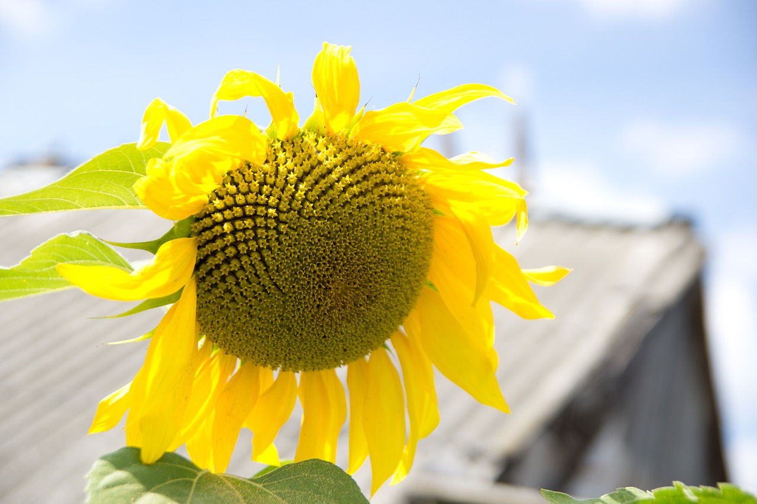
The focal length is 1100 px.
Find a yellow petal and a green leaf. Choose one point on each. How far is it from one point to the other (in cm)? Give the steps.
Yellow petal: at (165, 379), depth ≈ 59.8 cm
Green leaf: at (211, 485), depth ≈ 56.9 cm
Gap across the image ≈ 6.0 cm
Depth gap = 59.8 − 56.9 = 2.9 cm
Straight-line distance = √(gap across the image² + depth gap²) = √(6.0² + 2.9²) = 6.7 cm
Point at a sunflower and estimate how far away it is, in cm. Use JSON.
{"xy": [315, 274], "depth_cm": 65.3}
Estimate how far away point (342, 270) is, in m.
0.659
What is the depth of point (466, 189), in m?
0.690
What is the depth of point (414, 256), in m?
0.686
